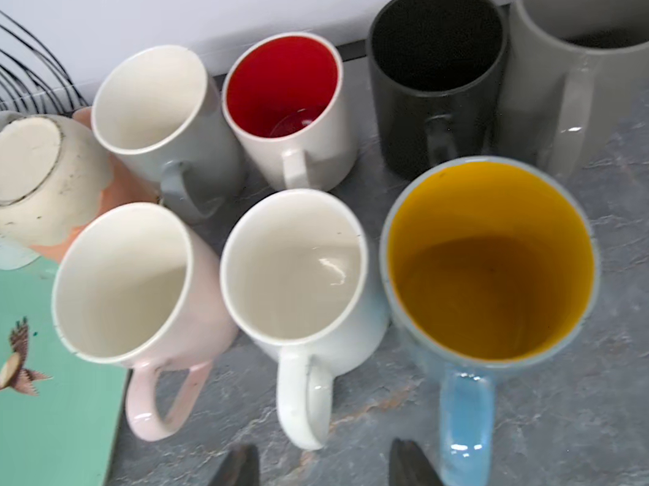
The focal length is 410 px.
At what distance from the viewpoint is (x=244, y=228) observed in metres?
0.227

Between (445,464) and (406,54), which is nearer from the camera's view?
(445,464)

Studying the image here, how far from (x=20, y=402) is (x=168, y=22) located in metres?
0.321

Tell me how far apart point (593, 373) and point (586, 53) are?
168mm

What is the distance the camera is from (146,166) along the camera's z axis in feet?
0.832

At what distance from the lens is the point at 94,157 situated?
0.276 meters

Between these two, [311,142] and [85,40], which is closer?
[311,142]

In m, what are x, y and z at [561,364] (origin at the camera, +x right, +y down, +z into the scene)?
(0.143, 0.068, 0.250)

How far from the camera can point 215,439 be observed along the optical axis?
278mm

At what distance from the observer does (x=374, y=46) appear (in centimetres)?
24.5

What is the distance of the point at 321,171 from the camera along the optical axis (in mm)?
286

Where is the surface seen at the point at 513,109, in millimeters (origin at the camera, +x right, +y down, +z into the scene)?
(112, -74, 241)

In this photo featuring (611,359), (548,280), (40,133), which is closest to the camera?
(548,280)

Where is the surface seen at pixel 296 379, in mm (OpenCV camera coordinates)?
(-14, 63, 205)

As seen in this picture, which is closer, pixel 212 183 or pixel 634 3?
pixel 634 3

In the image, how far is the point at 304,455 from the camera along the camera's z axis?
263 millimetres

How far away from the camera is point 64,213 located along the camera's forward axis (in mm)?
264

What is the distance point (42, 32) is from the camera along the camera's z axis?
0.379 m

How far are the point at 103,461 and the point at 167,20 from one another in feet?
1.127

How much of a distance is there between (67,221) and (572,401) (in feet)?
1.081

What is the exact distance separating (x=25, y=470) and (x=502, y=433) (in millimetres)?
322

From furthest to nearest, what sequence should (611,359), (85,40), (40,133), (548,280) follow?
1. (85,40)
2. (40,133)
3. (611,359)
4. (548,280)

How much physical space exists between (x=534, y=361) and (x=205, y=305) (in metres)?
0.158
